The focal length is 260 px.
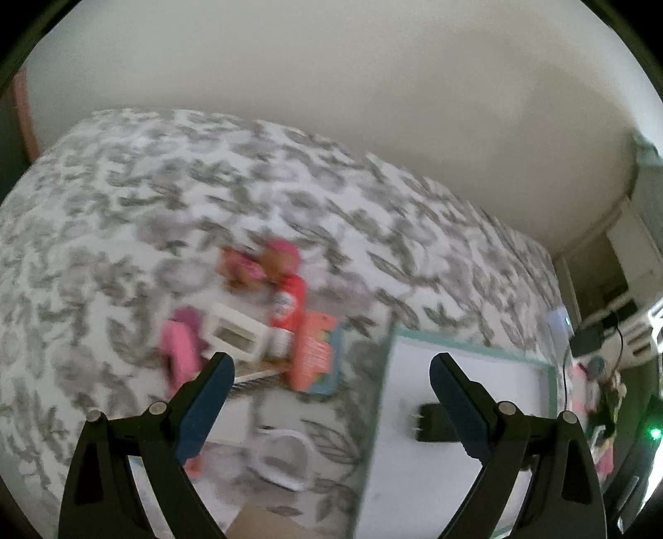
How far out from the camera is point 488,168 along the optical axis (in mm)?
391

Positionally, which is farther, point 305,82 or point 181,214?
point 305,82

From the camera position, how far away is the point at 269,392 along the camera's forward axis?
0.650 ft

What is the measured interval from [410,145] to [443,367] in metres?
0.43

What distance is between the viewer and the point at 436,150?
39.5 cm

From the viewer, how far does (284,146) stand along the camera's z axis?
1.169 ft

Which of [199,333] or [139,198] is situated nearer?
[199,333]

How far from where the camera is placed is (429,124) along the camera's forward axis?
0.36 meters

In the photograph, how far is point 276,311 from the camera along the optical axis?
21.7 centimetres

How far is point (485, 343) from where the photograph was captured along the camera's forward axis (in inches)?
10.83

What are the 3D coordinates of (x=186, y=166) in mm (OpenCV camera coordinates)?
(-207, -170, 294)

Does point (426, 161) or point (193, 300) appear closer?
point (193, 300)

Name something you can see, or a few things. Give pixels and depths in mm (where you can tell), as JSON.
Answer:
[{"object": "flowered bedspread", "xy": [124, 199], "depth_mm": 245}, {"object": "orange card", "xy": [315, 353], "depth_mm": 203}, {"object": "red bottle", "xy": [286, 303], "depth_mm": 218}, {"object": "white ring", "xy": [286, 460]}]

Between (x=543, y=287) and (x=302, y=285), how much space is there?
46.7cm

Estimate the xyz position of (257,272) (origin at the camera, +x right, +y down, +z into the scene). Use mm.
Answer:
(-66, -11, 223)

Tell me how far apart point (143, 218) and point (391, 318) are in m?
0.30

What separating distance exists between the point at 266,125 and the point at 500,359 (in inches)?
20.10

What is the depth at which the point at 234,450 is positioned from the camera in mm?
166
